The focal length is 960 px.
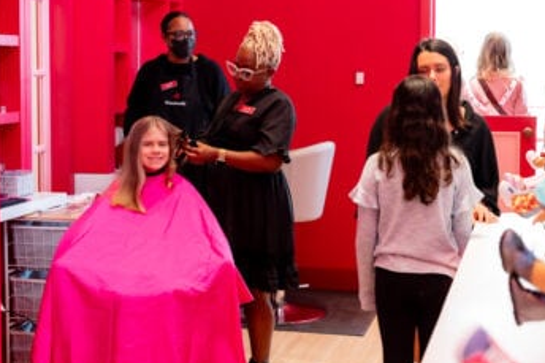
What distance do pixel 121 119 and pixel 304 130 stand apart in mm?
1247

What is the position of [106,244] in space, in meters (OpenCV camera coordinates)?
(-0.58, 0.22, 3.42)

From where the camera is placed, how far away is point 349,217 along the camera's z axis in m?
6.16

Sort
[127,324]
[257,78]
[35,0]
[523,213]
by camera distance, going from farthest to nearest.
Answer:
[35,0] > [257,78] > [127,324] > [523,213]

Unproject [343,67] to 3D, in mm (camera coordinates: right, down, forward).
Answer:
(446, -722, 6044)

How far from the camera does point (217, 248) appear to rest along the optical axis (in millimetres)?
3455

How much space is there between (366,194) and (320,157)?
2374 millimetres

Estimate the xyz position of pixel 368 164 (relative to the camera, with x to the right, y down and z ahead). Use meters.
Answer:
(0.29, -0.05, 2.90)

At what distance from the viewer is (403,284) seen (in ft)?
9.27

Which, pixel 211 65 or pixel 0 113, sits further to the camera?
pixel 211 65

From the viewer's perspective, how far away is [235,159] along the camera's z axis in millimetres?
3835

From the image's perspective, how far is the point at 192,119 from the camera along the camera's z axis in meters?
4.85

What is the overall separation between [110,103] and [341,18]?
166 centimetres

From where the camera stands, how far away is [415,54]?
319 centimetres

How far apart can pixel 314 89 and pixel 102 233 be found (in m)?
2.91

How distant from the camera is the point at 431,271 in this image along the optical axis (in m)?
2.79

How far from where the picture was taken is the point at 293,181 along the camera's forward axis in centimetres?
520

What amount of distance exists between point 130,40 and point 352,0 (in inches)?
55.4

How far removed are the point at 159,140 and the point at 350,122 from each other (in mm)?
2765

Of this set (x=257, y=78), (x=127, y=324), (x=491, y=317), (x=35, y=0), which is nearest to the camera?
(x=491, y=317)

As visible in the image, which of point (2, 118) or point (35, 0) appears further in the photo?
point (35, 0)

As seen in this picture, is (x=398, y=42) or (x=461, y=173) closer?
(x=461, y=173)

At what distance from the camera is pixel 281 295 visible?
5.54 metres
